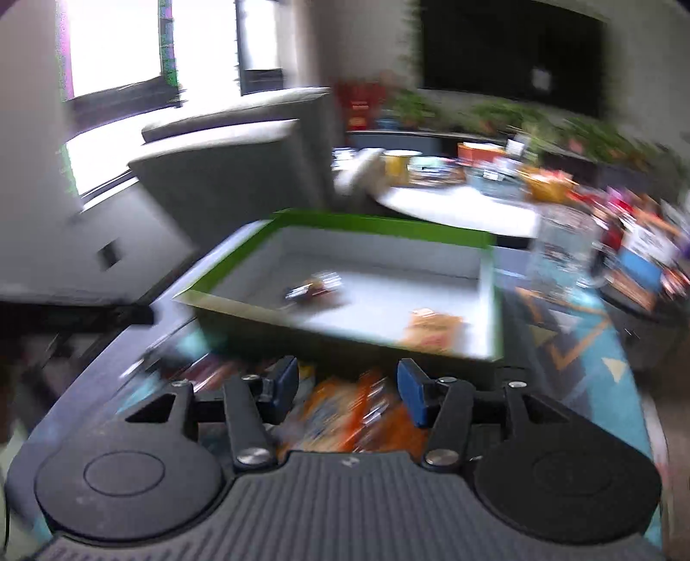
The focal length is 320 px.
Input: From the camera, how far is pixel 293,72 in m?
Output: It's roughly 1.99 meters from the lens.
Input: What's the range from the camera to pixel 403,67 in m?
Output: Looks like 2.09 meters.
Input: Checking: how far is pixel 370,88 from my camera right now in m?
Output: About 2.19 meters.
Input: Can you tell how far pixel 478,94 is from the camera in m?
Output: That's 2.05 meters.
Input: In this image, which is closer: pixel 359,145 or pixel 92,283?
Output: Closer: pixel 92,283
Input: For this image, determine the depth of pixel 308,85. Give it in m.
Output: I'd estimate 2.05 meters.
